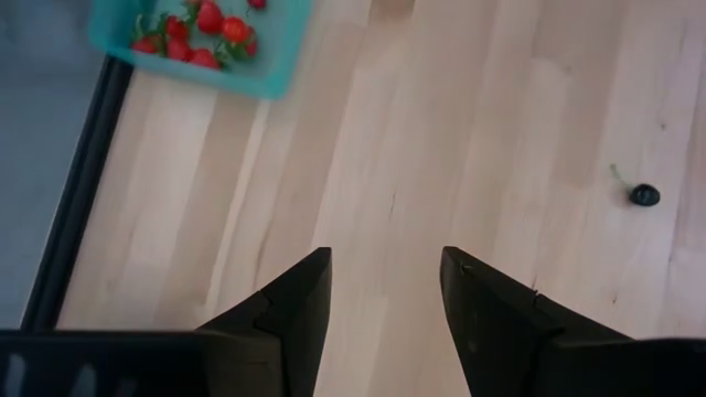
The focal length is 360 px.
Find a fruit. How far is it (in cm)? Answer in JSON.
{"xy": [236, 31], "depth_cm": 34.9}
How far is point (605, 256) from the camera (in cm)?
37.7
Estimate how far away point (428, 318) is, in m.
0.371
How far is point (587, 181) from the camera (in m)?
0.384
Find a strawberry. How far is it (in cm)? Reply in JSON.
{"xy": [210, 20], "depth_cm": 37.2}
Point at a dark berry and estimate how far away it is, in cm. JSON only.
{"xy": [643, 196], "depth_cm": 36.6}
